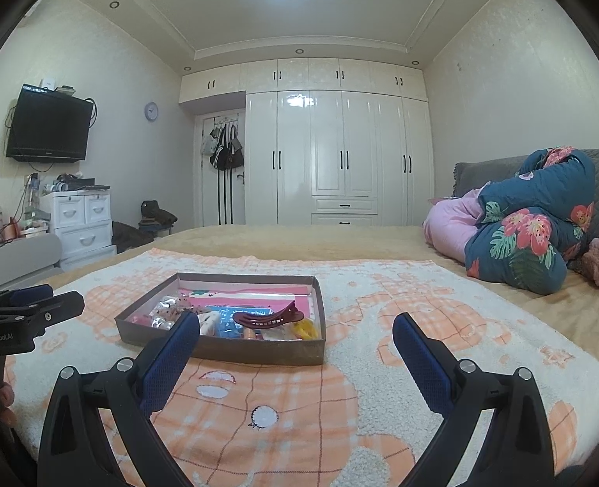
> I'm checking: the point at 358,246 further than 2.2m from the camera?
No.
> Tell me how far into the scene the point at 328,69 sits, measured from the camera. In m, please. Tell me briefly.
2.46m, roughly.
> Depth reading at the point at 406,348 (m)? Tell me briefly.
0.09m.
> Estimate how far from the lens the point at 240,75 is. In m, please. Tell me briefly.
Roughly 2.52m from the viewpoint.
> In the actual world, the point at 328,69 is how far from the point at 362,104 (m)? Tell me briefly.
About 0.64m apart.
> Along the viewing direction, how far away is the point at 234,262 (m)? Tell me briefly.
Estimated at 0.71m.
> Please report the distance between the lens and the point at 362,104. In m, please. Tell me briefly.
Somewhere near 2.53m.
> the depth at the point at 253,67 (m)? Tell me briefly.
Close to 2.50m.
